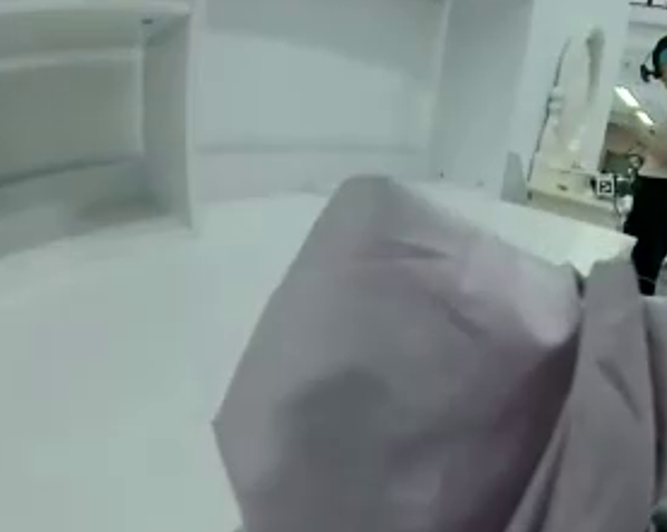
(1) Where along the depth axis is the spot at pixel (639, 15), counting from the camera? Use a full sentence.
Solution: The spot at pixel (639, 15) has a depth from the camera of 100.7 inches.
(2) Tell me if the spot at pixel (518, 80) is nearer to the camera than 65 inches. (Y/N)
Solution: Y
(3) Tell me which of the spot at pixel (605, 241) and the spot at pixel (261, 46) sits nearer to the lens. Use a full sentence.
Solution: Of the spot at pixel (605, 241) and the spot at pixel (261, 46), the shallower in depth is the spot at pixel (605, 241).
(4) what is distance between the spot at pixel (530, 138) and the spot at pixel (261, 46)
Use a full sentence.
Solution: Between the spot at pixel (530, 138) and the spot at pixel (261, 46), the distance is 45.3 inches.
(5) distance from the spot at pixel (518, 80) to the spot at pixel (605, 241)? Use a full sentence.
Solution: The vector from the spot at pixel (518, 80) to the spot at pixel (605, 241) has a length of 18.4 inches.
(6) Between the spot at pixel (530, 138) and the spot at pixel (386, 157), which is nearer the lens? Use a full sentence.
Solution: The spot at pixel (386, 157) and the spot at pixel (530, 138) differ in depth, and the closer of them is the spot at pixel (386, 157).
